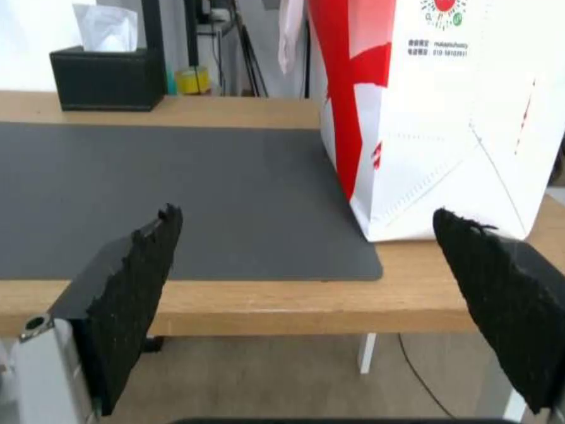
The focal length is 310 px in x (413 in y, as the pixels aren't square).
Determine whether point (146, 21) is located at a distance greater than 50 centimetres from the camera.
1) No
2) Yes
2) Yes
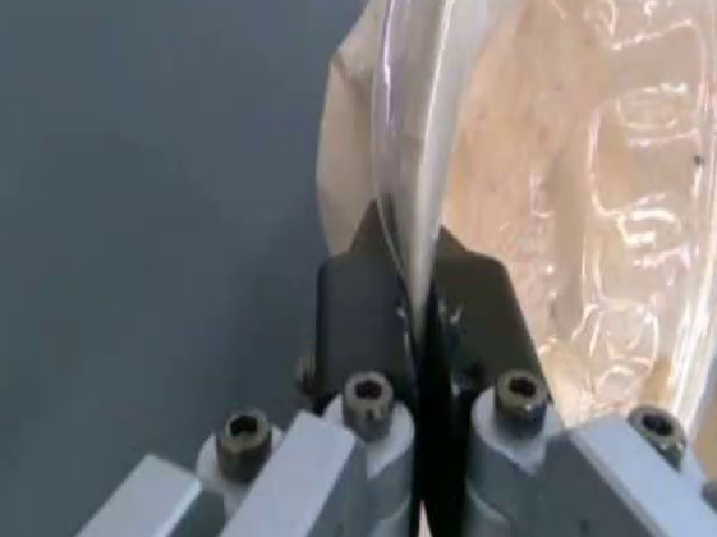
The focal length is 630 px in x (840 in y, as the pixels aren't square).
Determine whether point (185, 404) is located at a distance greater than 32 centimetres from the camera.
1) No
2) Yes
1) No
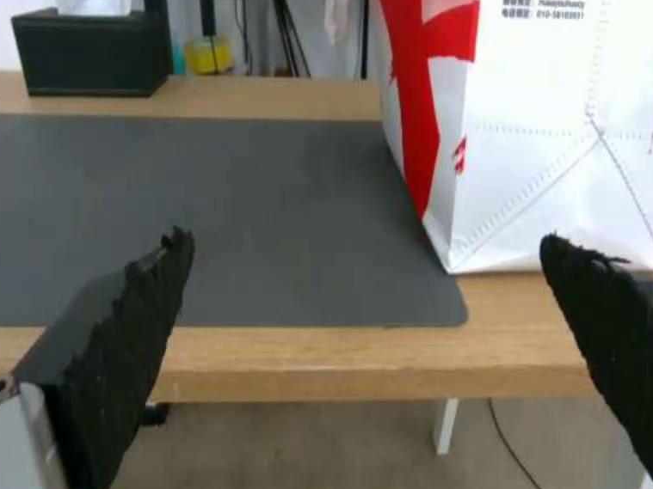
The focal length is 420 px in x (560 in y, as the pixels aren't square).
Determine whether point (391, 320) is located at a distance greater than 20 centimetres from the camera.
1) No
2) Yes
2) Yes
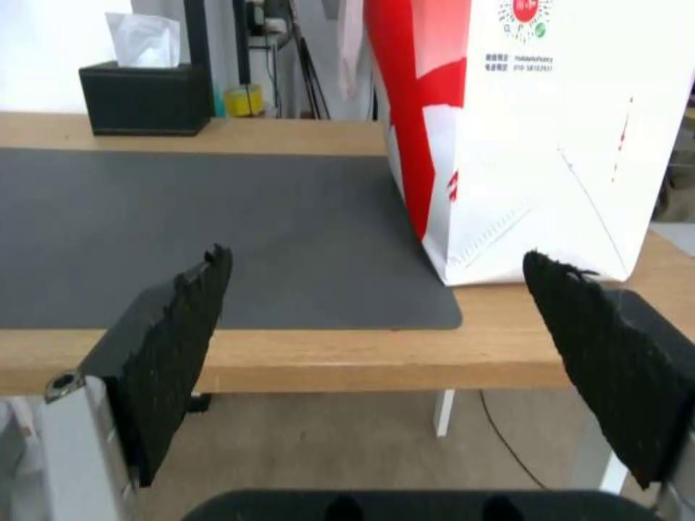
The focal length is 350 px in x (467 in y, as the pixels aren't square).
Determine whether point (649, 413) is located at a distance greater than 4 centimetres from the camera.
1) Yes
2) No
1) Yes
